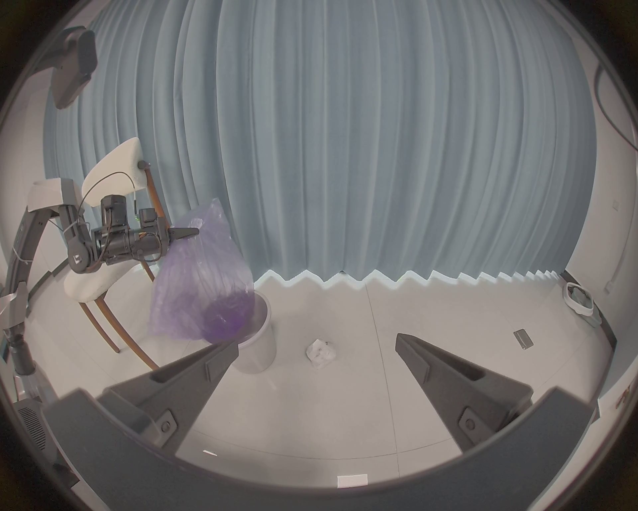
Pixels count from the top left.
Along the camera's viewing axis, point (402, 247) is 30.0 inches out.
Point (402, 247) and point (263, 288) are 28.6 inches apart.
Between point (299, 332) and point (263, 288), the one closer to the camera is point (299, 332).
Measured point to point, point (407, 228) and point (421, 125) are 16.7 inches apart.
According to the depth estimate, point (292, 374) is 20.1 inches from the camera.
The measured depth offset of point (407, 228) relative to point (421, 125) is 9.0 inches.
